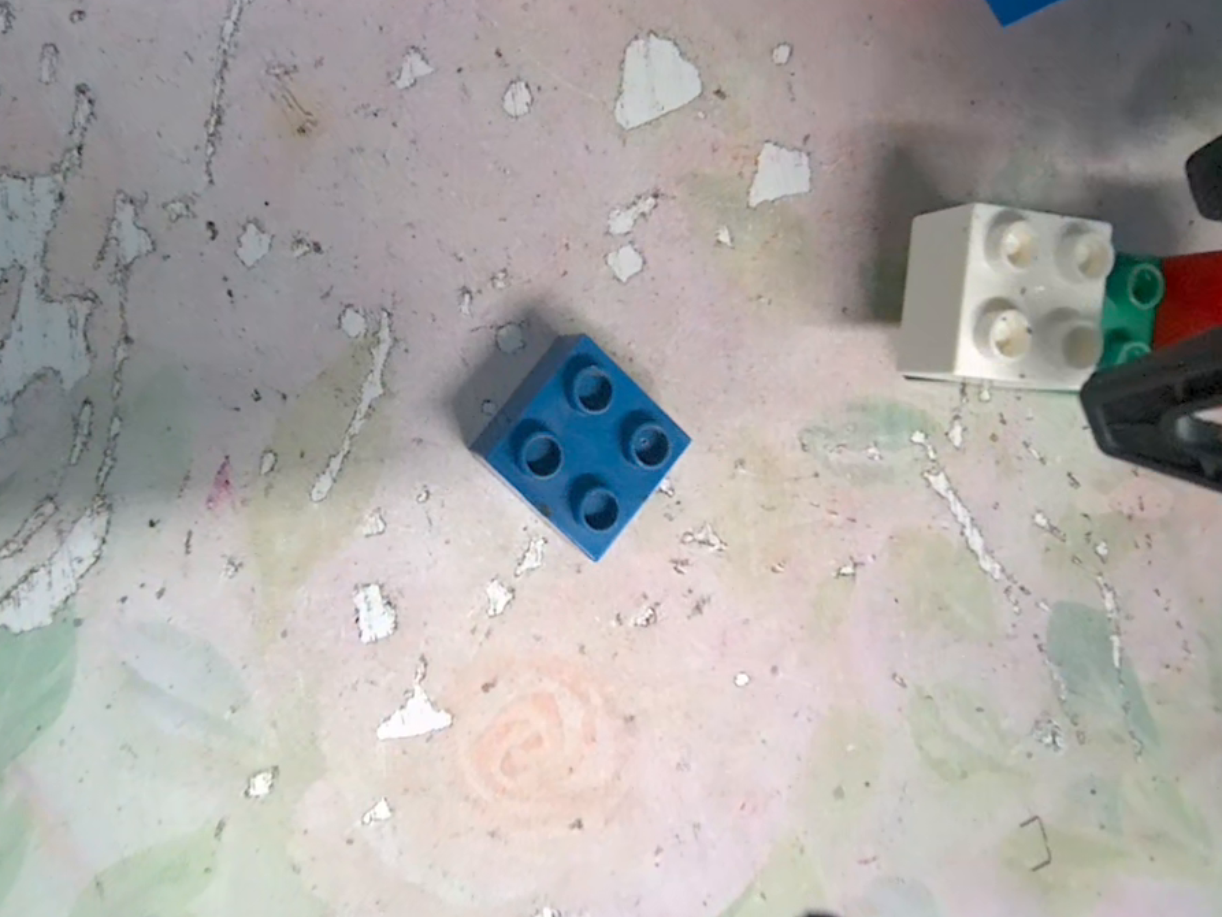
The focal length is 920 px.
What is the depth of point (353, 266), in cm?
19.3
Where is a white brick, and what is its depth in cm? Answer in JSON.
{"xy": [1005, 297], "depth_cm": 18.5}
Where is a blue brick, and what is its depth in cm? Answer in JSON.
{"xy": [578, 442], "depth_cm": 18.5}
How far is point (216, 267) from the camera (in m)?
0.188
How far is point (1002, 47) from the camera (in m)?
0.217
